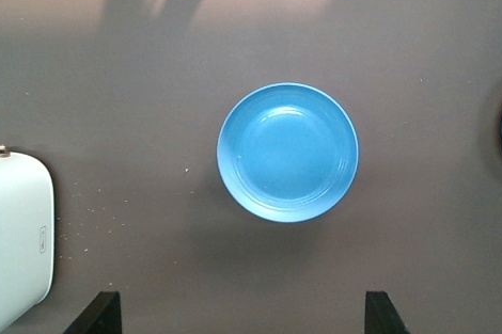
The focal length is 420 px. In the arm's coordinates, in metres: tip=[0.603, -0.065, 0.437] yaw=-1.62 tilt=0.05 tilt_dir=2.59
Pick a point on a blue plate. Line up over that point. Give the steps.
Blue plate: pixel (286, 145)
Spot straight below the gripper: (271, 144)
Gap right in the picture: about 0.023 m
Gap up in the picture: about -0.002 m
Picture right, in the arm's axes = (cos(yaw), sin(yaw)) = (cos(-1.62), sin(-1.62)) = (-0.049, -0.999)
Picture up, in the arm's axes = (-sin(yaw), cos(yaw)) = (0.999, -0.049)
Move = gap right * picture right + gap up * picture up = 0.023 * (-0.049, -0.999) + (-0.002) * (0.999, -0.049) = (-0.003, -0.023) m
Goal = tip + move = (0.603, -0.065) + (-0.003, -0.023) = (0.600, -0.088) m
Distance to move = sqrt((-0.003)^2 + (-0.023)^2) = 0.023 m
Lined up already (within 0.02 m)? 0.023 >= 0.02, so no
